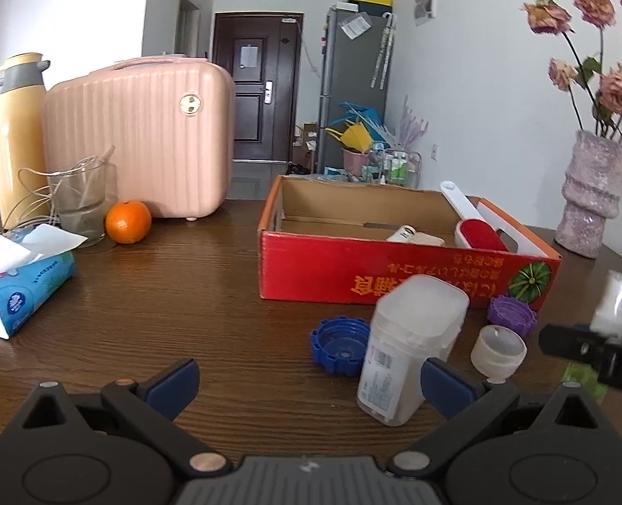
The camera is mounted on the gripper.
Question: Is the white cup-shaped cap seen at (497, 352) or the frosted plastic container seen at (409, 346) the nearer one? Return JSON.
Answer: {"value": "frosted plastic container"}

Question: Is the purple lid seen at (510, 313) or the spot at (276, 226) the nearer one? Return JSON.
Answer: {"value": "purple lid seen at (510, 313)"}

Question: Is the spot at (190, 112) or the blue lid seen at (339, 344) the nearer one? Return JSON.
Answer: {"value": "blue lid seen at (339, 344)"}

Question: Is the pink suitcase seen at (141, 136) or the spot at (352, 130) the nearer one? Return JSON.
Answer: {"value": "pink suitcase seen at (141, 136)"}

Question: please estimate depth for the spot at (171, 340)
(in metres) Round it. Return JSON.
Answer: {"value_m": 0.26}

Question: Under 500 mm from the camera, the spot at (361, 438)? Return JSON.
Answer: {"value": true}

